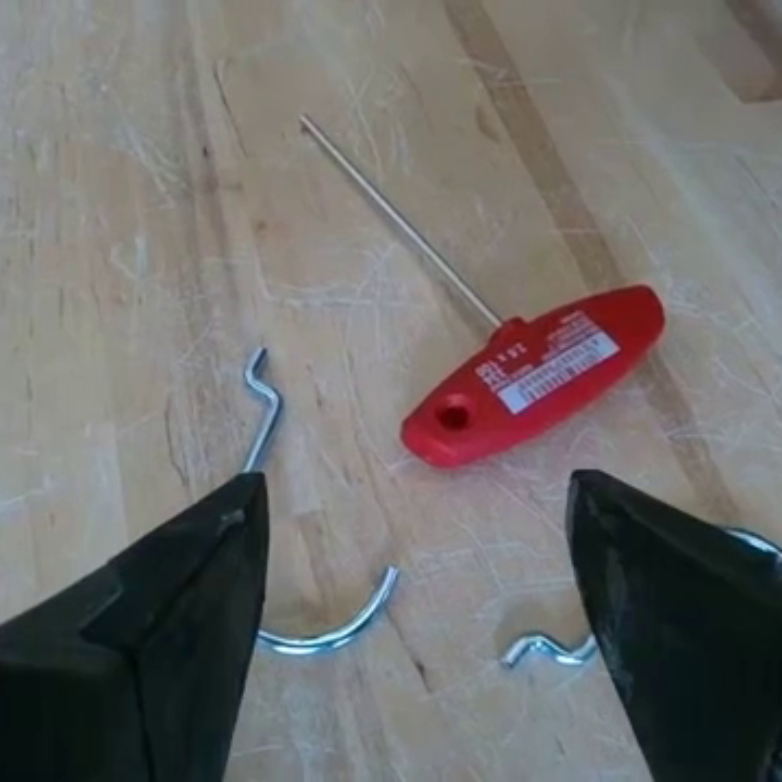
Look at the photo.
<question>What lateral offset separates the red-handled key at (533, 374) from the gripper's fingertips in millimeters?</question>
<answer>right 31</answer>
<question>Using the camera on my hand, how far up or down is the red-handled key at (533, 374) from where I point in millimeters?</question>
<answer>up 1</answer>
